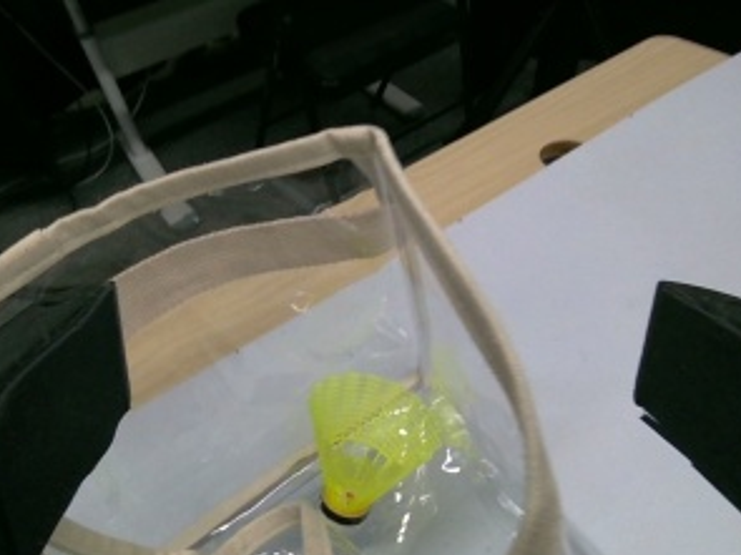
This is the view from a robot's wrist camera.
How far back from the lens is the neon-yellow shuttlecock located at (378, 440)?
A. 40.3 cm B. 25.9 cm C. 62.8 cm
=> B. 25.9 cm
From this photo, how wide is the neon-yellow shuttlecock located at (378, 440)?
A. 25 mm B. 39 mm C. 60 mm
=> C. 60 mm
